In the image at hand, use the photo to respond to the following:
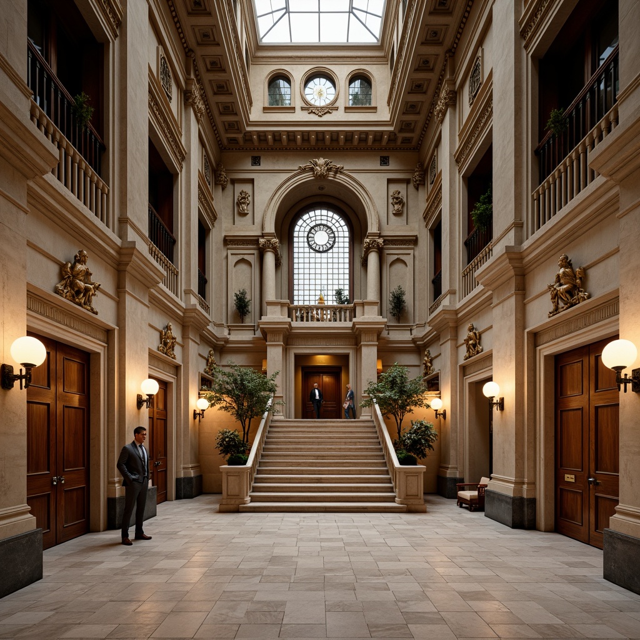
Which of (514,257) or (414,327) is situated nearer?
(514,257)

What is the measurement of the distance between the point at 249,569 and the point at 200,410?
32.1 feet

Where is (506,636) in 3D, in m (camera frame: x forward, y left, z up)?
(5.22, -1.60, -2.71)

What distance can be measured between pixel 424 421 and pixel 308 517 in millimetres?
4715

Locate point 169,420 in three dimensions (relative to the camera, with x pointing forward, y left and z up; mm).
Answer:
(15508, 3829, -2555)

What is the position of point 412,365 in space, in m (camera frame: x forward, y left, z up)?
(22.23, -3.39, -1.65)

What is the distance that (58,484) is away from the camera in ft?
30.0

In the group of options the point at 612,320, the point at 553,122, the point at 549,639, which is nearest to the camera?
the point at 549,639

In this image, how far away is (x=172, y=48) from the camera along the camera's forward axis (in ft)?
52.3

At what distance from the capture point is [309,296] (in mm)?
24516

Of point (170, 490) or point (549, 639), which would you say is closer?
point (549, 639)

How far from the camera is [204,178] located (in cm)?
1994

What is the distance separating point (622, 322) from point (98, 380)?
8.20 metres

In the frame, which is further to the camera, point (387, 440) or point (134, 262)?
point (387, 440)

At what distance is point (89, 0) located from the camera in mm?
10227

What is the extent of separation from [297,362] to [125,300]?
1407cm

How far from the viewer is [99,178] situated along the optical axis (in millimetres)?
10547

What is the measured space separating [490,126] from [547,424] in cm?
705

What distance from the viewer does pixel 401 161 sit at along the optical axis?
75.7ft

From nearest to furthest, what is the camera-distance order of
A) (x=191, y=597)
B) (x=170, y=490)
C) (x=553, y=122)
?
(x=191, y=597) < (x=553, y=122) < (x=170, y=490)

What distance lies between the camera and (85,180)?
10094 millimetres

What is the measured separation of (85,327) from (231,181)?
14.2 meters

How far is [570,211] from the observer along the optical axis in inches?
356
